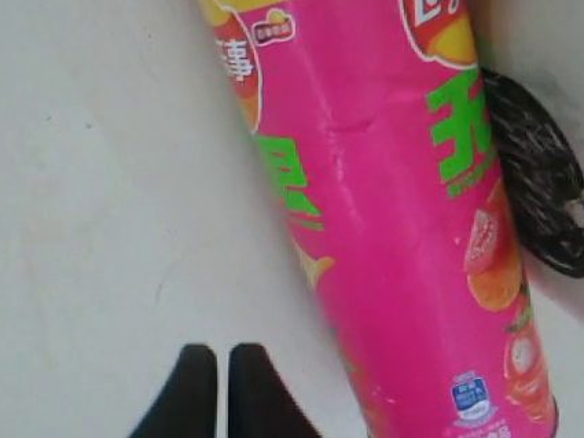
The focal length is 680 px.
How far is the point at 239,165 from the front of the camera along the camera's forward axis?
235mm

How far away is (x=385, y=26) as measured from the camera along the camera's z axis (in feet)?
0.531

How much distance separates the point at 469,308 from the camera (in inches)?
8.00

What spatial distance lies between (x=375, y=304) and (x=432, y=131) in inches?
2.11

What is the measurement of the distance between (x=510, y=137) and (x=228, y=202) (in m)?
0.094

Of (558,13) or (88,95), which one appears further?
(88,95)

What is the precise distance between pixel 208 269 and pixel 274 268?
0.084 feet

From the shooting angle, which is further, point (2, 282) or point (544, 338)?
point (544, 338)

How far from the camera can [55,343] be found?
0.759ft

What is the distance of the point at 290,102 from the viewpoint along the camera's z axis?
6.77 inches

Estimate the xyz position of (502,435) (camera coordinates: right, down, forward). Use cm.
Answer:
(6.6, 6.9, 22.4)

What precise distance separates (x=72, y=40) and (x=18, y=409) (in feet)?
0.425

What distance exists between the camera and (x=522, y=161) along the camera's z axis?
0.198 m

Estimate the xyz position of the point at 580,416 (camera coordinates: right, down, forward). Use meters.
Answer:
(0.136, 0.094, 0.340)

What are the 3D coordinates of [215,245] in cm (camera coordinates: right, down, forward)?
(-2.8, 0.9, 24.1)

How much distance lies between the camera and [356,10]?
0.159 meters

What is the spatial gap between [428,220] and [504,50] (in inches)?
1.90

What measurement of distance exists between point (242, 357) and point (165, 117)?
0.127 meters

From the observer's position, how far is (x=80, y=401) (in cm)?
24.2

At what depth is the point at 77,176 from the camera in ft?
0.707

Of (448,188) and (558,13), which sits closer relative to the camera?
(558,13)

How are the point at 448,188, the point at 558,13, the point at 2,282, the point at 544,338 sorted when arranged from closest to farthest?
the point at 558,13, the point at 448,188, the point at 2,282, the point at 544,338

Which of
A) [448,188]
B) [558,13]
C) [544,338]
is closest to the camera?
[558,13]
